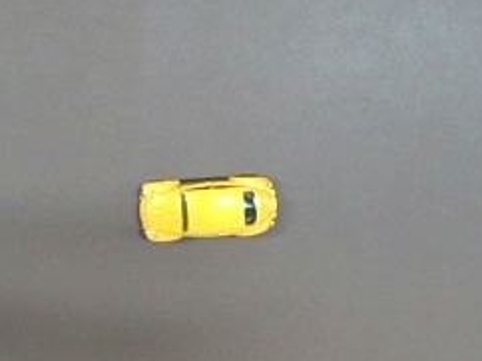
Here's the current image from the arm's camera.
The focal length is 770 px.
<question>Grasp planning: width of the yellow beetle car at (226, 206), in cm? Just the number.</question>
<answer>4.4</answer>
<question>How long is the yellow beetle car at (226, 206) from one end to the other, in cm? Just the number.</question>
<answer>10.2</answer>
